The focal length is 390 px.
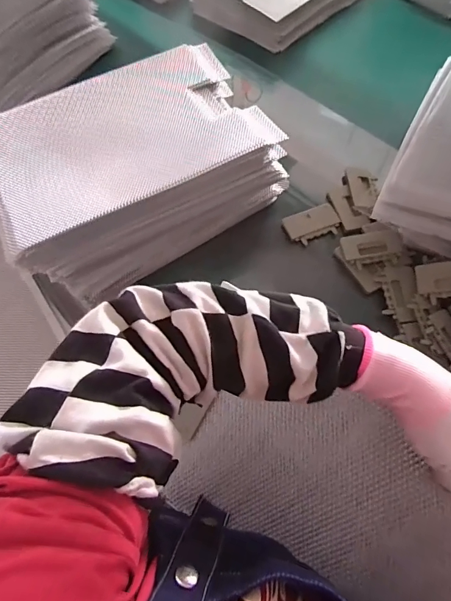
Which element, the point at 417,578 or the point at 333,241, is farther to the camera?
the point at 333,241

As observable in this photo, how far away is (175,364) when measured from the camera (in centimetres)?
26.1

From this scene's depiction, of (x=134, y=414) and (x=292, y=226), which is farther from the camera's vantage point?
(x=292, y=226)

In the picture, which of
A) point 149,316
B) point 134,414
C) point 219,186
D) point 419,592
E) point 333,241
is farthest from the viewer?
point 333,241

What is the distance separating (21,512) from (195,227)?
449 mm

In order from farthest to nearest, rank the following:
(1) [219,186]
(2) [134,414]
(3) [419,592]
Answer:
1. (1) [219,186]
2. (3) [419,592]
3. (2) [134,414]

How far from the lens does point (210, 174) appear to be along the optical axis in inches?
19.38

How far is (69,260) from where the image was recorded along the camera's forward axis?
0.500m

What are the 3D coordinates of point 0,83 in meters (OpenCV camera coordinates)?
(-0.415, -0.400, 0.717)

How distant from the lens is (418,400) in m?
0.279

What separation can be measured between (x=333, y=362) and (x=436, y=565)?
0.210 m

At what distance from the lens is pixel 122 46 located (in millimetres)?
882

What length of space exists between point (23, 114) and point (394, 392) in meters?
0.615

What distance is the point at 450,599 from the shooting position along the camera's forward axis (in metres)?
0.320

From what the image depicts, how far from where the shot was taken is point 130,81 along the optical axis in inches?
23.36

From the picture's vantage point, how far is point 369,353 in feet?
0.910

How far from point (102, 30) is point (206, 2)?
0.795 ft

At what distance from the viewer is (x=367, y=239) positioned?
1.905 feet

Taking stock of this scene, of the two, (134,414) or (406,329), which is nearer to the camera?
(134,414)

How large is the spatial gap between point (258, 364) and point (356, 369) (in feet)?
0.232

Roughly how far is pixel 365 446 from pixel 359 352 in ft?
0.460

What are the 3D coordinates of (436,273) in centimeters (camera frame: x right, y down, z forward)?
(28.9, -3.6, 53.3)

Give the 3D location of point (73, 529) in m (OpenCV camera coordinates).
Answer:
(-0.072, 0.108, 0.184)
